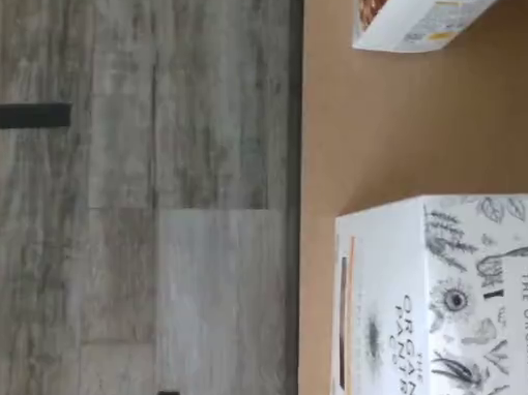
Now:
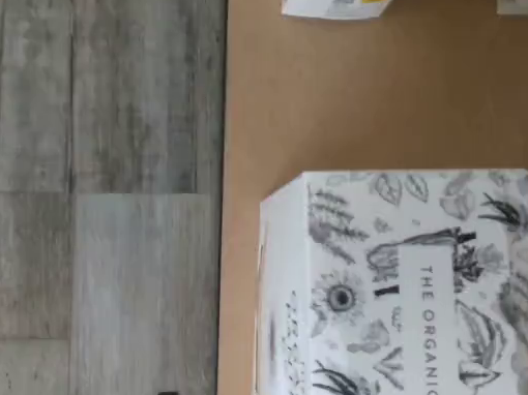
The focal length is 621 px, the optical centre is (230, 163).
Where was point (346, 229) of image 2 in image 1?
[458, 243]
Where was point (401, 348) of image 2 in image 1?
[506, 341]
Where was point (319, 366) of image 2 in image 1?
[437, 356]
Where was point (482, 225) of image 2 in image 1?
out of view
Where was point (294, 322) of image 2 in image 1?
[408, 321]
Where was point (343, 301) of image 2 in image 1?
[457, 303]
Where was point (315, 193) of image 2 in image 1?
[430, 213]
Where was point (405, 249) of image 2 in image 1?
[508, 260]
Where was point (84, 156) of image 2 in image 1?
[165, 175]
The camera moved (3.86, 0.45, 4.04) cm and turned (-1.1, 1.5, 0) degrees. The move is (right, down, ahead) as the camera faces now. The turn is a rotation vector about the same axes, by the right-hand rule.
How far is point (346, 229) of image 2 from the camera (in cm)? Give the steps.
Same point in image 1: (458, 243)
Lens distortion: small
Without the rotation = (458, 243) rotated by (1.1, -1.5, 0) degrees = (439, 230)
Shift in x = 439 - 346 = 93 px
Pixels from centre = 439 - 230 = 209 px
Depth = (focal length * move right - pixels from centre * move ahead) / shift = (621 * 3.86 - 209 * 4.04) / 93 = (2397.06 - 844.36) / 93 = 1552.7 / 93 = 16.7 cm
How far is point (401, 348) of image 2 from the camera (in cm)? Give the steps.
Same point in image 1: (506, 341)
Lens distortion: small
Without the rotation = (506, 341) rotated by (1.1, -1.5, 0) degrees = (485, 326)
Shift in x = 485 - 401 = 84 px
Pixels from centre = 485 - 230 = 255 px
Depth = (focal length * move right - pixels from centre * move ahead) / shift = (621 * 3.86 - 255 * 4.04) / 84 = (2397.06 - 1030.2) / 84 = 1366.86 / 84 = 16.3 cm
